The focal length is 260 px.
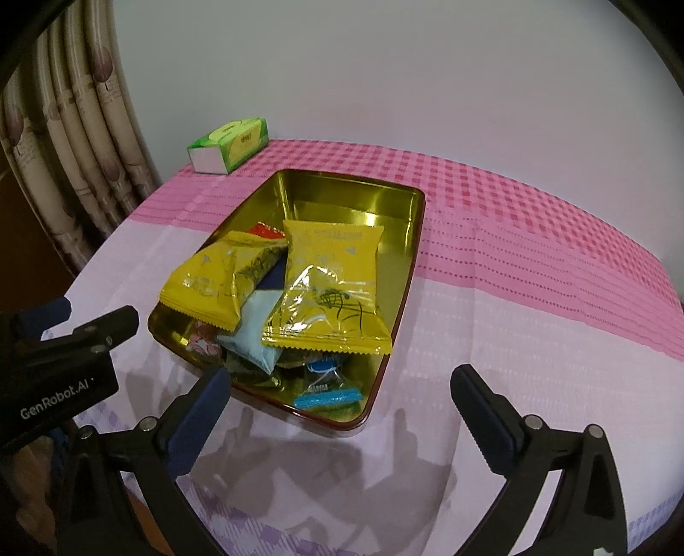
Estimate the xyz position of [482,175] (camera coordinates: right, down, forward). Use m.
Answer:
(0.239, -0.192, 0.372)

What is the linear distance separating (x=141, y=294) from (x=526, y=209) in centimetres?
53.5

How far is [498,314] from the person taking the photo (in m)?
0.214

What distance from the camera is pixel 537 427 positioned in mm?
53

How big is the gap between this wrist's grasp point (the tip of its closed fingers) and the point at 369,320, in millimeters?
31

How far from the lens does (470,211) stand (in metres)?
0.307

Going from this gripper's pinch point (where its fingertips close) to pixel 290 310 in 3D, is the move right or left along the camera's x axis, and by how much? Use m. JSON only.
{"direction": "left", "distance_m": 0.029}

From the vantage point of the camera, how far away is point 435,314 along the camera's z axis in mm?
218

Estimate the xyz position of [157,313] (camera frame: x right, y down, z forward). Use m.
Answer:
(-0.143, 0.019, 0.171)

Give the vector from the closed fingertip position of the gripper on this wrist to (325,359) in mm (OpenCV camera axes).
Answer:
(-11, 8, 34)

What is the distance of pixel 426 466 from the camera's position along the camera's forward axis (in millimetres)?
144

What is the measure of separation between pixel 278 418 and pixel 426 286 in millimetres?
170

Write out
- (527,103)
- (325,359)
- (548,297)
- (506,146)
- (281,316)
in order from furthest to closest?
(506,146), (527,103), (548,297), (325,359), (281,316)

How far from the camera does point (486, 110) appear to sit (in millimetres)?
309

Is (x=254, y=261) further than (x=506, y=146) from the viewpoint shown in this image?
No

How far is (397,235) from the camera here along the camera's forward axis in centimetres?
27.7

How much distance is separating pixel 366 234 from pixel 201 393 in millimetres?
139

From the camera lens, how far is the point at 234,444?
0.156 meters

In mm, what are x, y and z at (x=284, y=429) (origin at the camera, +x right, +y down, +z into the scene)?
(-39, 98, 164)

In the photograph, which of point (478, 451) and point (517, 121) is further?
point (517, 121)

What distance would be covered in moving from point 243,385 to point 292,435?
0.055 m

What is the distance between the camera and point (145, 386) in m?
0.178

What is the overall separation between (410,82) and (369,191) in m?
0.248

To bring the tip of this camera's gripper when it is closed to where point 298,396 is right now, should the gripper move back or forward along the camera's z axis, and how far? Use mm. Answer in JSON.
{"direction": "forward", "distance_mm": 25}

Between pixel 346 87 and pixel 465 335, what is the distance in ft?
1.414

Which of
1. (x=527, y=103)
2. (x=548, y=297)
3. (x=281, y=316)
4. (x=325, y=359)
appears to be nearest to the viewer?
(x=281, y=316)
